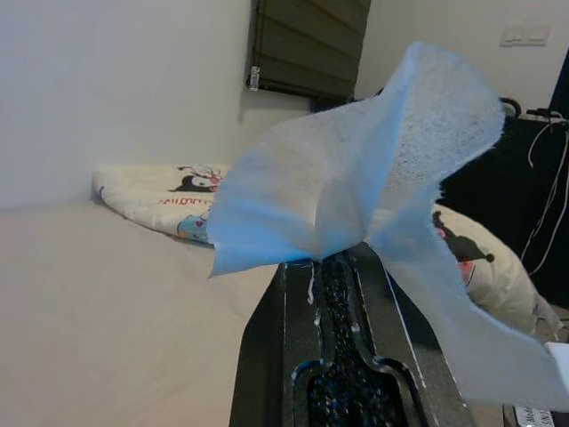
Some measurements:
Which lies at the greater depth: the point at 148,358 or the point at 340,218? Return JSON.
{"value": "point at 148,358"}

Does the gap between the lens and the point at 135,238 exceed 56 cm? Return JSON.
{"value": true}

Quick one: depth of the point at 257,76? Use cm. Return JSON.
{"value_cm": 128.3}

